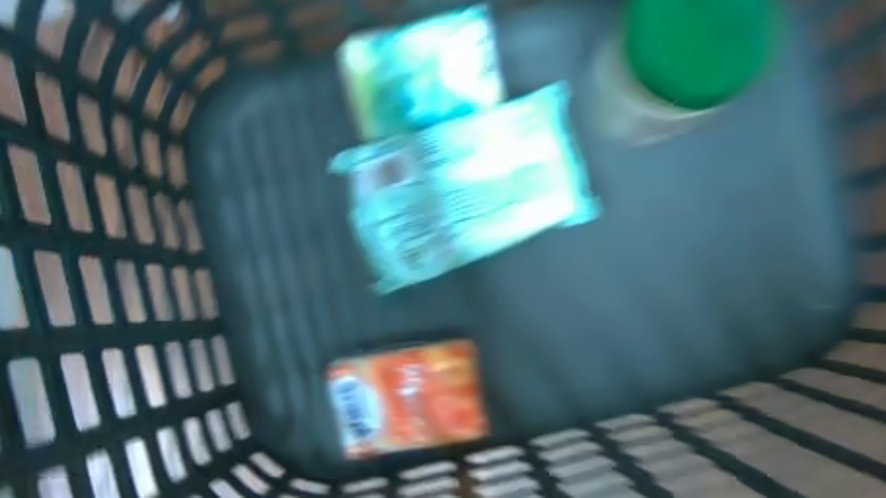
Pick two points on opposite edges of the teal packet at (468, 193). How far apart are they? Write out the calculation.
Real size ≈ 7.2 cm
Opposite edges: (447, 124), (488, 254)
Size in pixels = sqrt((488 - 447)^2 + (254 - 124)^2) = 136 px
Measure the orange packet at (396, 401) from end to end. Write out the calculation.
Real size ≈ 7.6 cm
Opposite edges: (336, 412), (478, 387)
Size in pixels = sqrt((478 - 336)^2 + (412 - 387)^2) = 144 px
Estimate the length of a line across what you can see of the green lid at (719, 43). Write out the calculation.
Real size ≈ 6.6 cm
Opposite edges: (626, 43), (774, 43)
Size in pixels = 774 - 626 = 148 px
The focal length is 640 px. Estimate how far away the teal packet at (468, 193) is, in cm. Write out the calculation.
Distance from the camera = focal length * real size / size in pixels = 640 * 7.2 / 136 = 33.9 cm
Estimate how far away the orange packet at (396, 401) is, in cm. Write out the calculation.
Distance from the camera = focal length * real size / size in pixels = 640 * 7.6 / 144 = 33.8 cm
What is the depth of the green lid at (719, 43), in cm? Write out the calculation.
Distance from the camera = focal length * real size / size in pixels = 640 * 6.6 / 148 = 28.5 cm
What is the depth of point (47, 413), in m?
0.194
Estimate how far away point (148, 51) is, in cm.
27.9
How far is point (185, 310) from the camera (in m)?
0.299
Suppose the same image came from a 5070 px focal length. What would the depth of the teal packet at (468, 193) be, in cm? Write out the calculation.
Distance from the camera = focal length * real size / size in pixels = 5070 * 7.2 / 136 = 268.4 cm
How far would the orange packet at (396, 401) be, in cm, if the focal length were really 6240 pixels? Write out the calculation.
Distance from the camera = focal length * real size / size in pixels = 6240 * 7.6 / 144 = 329.3 cm
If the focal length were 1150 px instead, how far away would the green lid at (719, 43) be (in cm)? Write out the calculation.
Distance from the camera = focal length * real size / size in pixels = 1150 * 6.6 / 148 = 51.3 cm
